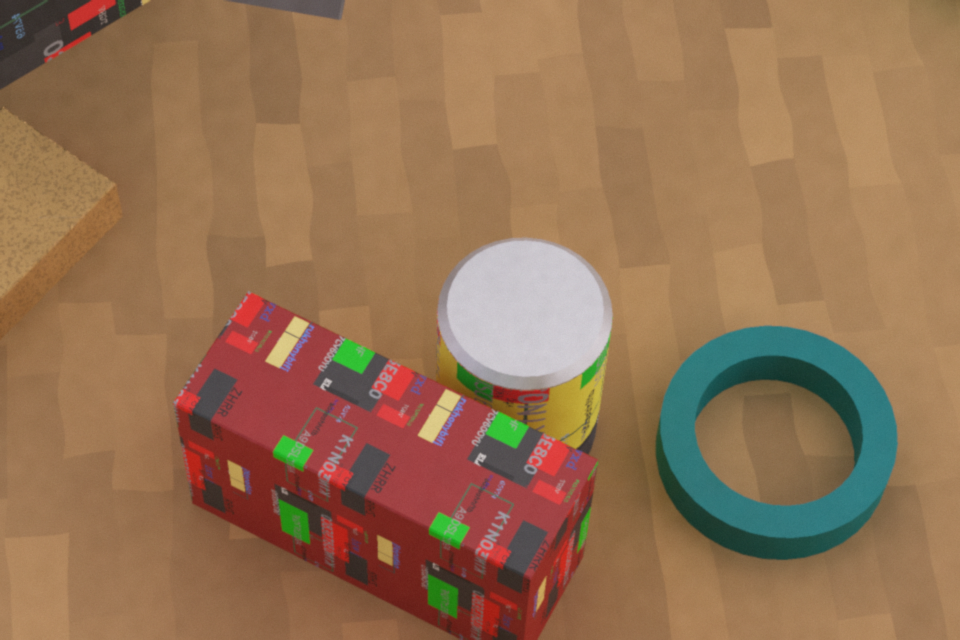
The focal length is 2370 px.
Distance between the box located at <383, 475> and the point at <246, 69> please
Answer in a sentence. The real-world distance between the box located at <383, 475> and the point at <246, 69> is approximately 30.1 cm.
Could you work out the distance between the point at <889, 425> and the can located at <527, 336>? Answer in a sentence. Measured point to point, the point at <889, 425> and the can located at <527, 336> are 18.8 cm apart.
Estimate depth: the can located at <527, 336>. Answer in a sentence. The range from the camera to the can located at <527, 336> is 99.0 cm.
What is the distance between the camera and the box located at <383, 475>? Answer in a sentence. Looking through the camera, the box located at <383, 475> is about 96.7 cm away.
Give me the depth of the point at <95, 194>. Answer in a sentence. The camera sees the point at <95, 194> at a depth of 111.3 cm.
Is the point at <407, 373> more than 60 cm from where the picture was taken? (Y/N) Y
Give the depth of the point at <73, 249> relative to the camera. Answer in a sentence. In this image, the depth of the point at <73, 249> is roughly 111.8 cm.
